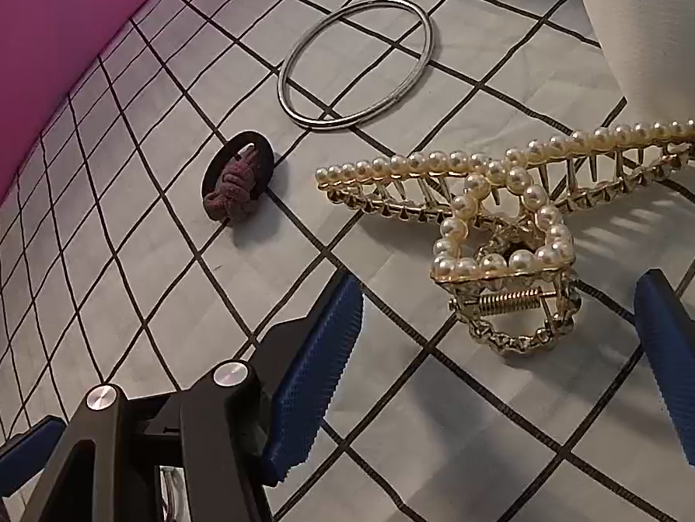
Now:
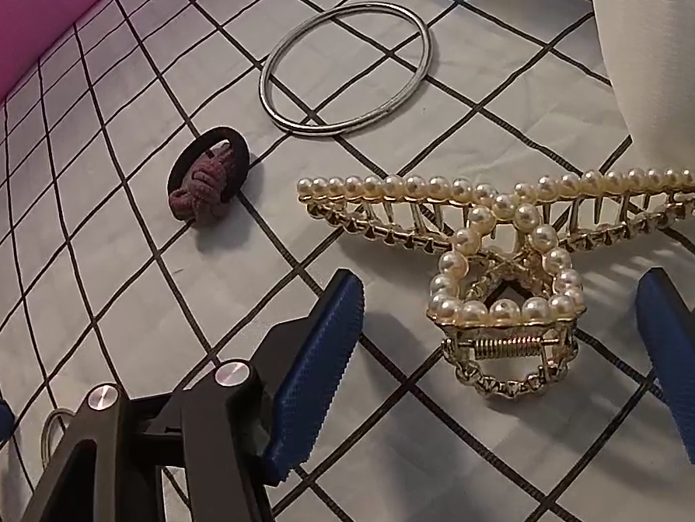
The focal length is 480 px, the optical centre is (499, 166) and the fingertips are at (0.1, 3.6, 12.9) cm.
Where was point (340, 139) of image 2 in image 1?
[355, 129]
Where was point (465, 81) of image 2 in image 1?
[466, 61]
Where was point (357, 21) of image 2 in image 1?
[363, 18]
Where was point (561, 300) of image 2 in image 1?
[547, 252]
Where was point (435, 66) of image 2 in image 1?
[438, 50]
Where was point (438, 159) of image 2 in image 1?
[446, 137]
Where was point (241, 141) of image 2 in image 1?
[265, 142]
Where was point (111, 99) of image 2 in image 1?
[142, 121]
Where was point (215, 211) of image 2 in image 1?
[246, 209]
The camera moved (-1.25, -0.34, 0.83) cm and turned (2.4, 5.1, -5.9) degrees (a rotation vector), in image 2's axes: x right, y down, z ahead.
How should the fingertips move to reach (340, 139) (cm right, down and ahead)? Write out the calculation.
In image 1: (355, 129)
Lens distortion: small
With the camera's turn undone = (355, 129) rotated by (-2.4, -5.1, 5.9) degrees = (311, 131)
Parallax in x = 311 - 340 = -29 px
Pixels from centre = 311 - 499 = -188 px
Depth = (focal length * move right - pixels from centre * move ahead) / parallax = (480 * (-1.25) - (-188) * 0.83) / (-29) = (-600 - (-156.04)) / (-29) = -443.96 / (-29) = 15.3 cm
Right of the camera ~ -5.3 cm
Down from the camera ~ -0.9 cm
Offset = (right, down, depth) - fingertips = (-5.3, -0.9, 15.3) - (0.1, 3.6, 12.9) = (-5.4, -4.5, 2.4) cm
If I closed now, would that point be between the fingertips? no
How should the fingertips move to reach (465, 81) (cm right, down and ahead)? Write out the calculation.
In image 1: (466, 61)
Lens distortion: small
With the camera's turn undone = (466, 61) rotated by (-2.4, -5.1, 5.9) degrees = (433, 76)
Parallax in x = 433 - 465 = -32 px
Pixels from centre = 433 - 499 = -66 px
Depth = (focal length * move right - pixels from centre * move ahead) / parallax = (480 * (-1.25) - (-66) * 0.83) / (-32) = (-600 - (-54.78)) / (-32) = -545.22 / (-32) = 17.0 cm
Right of the camera = (x - centre x) * depth / focal length = (465 - 499) * 17.0 / 480 = -1.2 cm
Down from the camera = (y - centre y) * depth / focal length = (81 - 166) * 17.0 / 480 = -3.0 cm
Offset = (right, down, depth) - fingertips = (-1.2, -3.0, 17.0) - (0.1, 3.6, 12.9) = (-1.3, -6.6, 4.1) cm
If I closed now, would that point be between the fingertips? no
